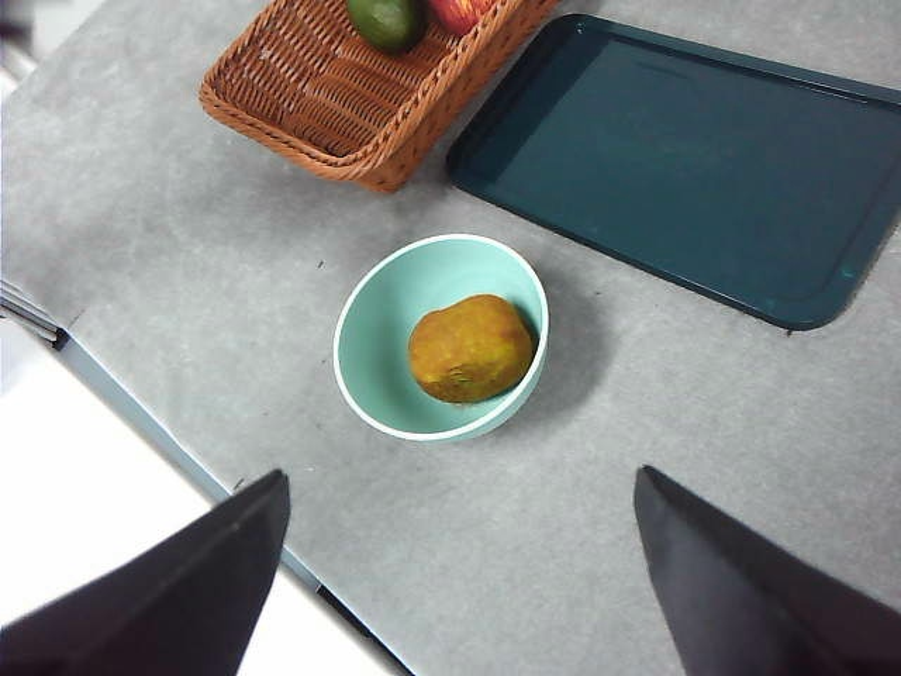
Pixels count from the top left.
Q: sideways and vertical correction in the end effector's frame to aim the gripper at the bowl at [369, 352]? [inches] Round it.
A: left: 2 inches and down: 3 inches
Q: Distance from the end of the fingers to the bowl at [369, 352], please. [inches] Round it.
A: 10 inches
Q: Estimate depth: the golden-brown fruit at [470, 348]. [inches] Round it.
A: 13 inches
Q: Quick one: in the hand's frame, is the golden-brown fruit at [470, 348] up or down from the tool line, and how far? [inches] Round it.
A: down: 2 inches
